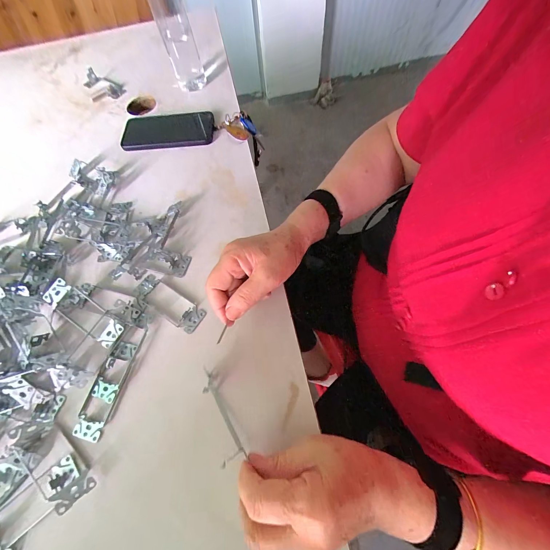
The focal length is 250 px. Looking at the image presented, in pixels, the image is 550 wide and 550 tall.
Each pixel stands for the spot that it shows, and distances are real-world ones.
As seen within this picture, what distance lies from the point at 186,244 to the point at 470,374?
1.168 ft

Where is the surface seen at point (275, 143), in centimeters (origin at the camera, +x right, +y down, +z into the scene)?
(0.1, -72.5, 141.0)

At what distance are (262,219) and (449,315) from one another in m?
0.270

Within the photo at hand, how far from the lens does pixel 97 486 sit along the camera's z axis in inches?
10.30

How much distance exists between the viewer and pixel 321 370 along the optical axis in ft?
2.301

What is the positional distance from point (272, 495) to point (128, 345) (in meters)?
0.235

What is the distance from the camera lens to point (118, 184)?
1.424 feet

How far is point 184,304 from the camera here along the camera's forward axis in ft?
1.104

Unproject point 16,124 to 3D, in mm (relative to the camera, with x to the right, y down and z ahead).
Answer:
(-523, -305, 516)

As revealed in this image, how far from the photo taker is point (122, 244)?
371mm

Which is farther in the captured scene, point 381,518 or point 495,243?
point 381,518

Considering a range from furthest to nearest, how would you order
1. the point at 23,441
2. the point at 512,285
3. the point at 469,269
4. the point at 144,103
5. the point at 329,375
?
the point at 329,375 → the point at 144,103 → the point at 23,441 → the point at 469,269 → the point at 512,285

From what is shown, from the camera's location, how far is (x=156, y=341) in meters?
0.319

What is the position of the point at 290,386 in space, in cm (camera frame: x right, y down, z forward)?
(1.8, 12.7, 29.1)

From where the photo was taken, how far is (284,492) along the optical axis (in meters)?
0.192

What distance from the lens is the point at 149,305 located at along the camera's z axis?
339mm

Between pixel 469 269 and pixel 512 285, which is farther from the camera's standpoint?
pixel 469 269

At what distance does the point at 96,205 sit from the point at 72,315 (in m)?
0.179

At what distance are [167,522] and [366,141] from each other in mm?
490

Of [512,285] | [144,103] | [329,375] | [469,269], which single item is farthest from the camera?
[329,375]

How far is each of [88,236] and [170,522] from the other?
379 millimetres

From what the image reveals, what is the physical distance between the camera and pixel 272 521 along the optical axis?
0.613 feet

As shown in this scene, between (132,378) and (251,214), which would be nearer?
(132,378)
